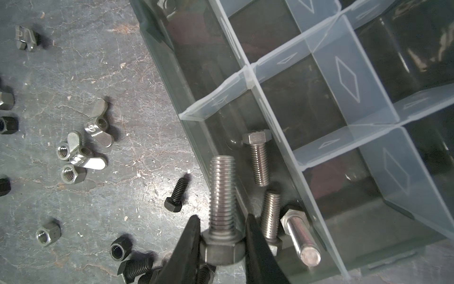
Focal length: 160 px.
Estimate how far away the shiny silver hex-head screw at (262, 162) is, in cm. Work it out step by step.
Real size ≈ 5.0 cm
Edges: (256, 131), (267, 185)
Size in the image = √((267 - 256)² + (185 - 131)²) = 55 px
Distance = focal length × real size / size in the image = 160 × 5.0 / 55 = 14.5 cm
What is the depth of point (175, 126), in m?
0.182
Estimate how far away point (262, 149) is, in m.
0.145
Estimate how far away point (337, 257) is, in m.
0.100
